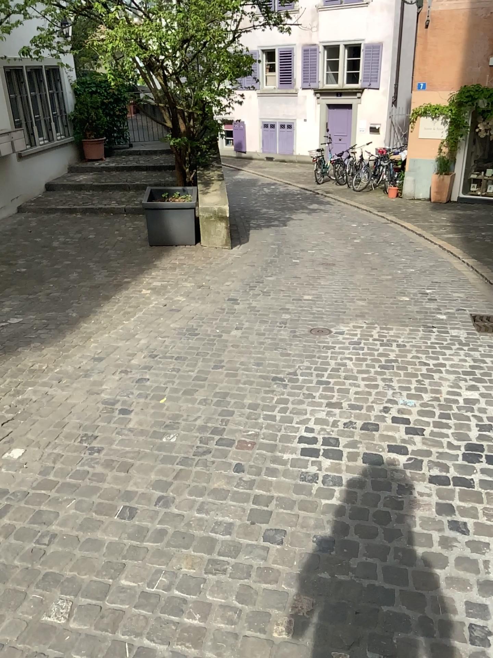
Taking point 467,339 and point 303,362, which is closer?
point 303,362

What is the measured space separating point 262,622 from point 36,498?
1.19 metres

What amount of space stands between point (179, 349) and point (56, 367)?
0.86 m

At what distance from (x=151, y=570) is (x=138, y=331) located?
2555 millimetres

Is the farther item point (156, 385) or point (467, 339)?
point (467, 339)

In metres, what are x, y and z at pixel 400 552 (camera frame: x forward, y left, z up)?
(2.07, -0.59, -0.88)

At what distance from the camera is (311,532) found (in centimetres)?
219

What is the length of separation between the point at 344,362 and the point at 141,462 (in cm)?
165

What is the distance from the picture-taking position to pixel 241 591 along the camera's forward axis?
1.92 meters

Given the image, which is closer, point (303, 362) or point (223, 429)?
point (223, 429)

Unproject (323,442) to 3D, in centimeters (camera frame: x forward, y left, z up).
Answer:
(280, -40, -62)

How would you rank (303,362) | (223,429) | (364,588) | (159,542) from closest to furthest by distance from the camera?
(364,588) → (159,542) → (223,429) → (303,362)

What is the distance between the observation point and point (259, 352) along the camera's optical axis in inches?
155

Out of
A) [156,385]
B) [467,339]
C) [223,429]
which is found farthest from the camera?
[467,339]

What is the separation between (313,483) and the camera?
2486 mm

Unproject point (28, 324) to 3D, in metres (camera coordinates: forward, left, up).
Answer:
(4.59, 1.83, -0.02)

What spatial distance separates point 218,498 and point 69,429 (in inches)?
40.8

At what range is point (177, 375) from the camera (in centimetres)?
361

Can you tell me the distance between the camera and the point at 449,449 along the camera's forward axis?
8.82ft

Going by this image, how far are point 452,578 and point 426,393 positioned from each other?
1.45 m

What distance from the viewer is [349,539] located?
7.02ft

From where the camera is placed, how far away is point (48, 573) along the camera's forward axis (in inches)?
79.7

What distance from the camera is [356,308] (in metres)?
4.85
